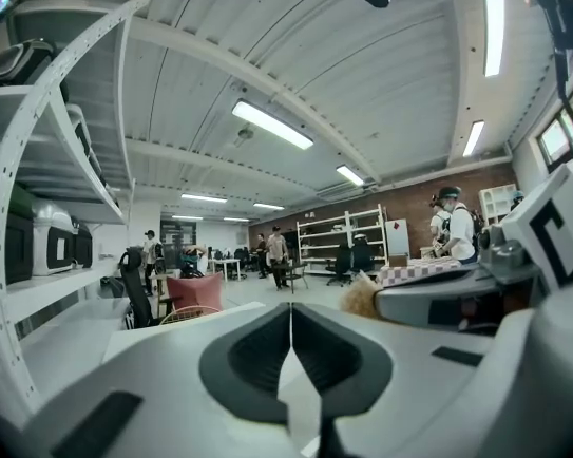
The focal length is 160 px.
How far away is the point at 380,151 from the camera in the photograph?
2.835 meters

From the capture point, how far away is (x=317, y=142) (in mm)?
2624

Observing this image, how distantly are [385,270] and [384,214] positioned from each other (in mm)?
3301

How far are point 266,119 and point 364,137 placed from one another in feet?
6.123

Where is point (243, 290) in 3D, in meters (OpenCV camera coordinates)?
(-1.128, 1.605, 3.945)

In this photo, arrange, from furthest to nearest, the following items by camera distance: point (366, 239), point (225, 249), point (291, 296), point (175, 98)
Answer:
point (225, 249) > point (366, 239) > point (291, 296) > point (175, 98)

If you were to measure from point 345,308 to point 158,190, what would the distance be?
5044mm

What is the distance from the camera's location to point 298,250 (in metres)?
5.624

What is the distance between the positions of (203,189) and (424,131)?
5.313m

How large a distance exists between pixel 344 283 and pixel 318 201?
2.818 meters

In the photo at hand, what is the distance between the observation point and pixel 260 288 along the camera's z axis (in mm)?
4074

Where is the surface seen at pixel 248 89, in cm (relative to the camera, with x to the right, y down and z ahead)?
(-45.0, -161.1, 146.7)

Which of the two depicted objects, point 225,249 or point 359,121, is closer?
point 359,121

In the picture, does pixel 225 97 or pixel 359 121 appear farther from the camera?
pixel 359 121

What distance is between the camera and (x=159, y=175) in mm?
3035

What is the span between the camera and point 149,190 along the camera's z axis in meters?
3.445

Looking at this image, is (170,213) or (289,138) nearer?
(289,138)

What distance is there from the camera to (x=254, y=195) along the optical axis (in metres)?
5.053

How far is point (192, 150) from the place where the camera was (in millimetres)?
2458

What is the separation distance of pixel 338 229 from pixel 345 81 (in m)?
3.893

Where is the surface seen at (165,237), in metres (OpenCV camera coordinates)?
(-4.042, 0.306, 4.623)

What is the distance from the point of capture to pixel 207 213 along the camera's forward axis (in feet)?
16.818

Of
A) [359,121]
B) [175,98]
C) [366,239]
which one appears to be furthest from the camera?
[366,239]
